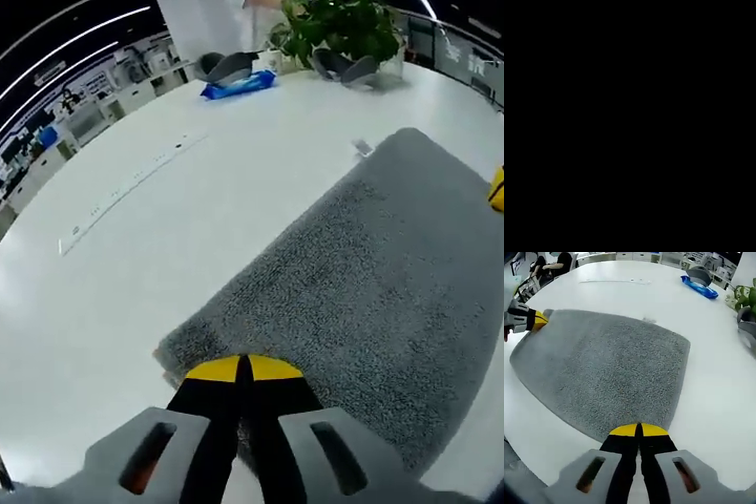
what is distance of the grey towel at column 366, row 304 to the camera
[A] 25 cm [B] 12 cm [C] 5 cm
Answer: [B] 12 cm
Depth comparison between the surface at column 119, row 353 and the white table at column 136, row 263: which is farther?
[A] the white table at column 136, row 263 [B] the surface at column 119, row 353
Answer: [A] the white table at column 136, row 263
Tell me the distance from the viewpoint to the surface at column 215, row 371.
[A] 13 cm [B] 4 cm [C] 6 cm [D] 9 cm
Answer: [D] 9 cm
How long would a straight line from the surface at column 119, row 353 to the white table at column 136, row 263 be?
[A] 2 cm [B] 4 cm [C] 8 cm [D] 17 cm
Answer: [C] 8 cm
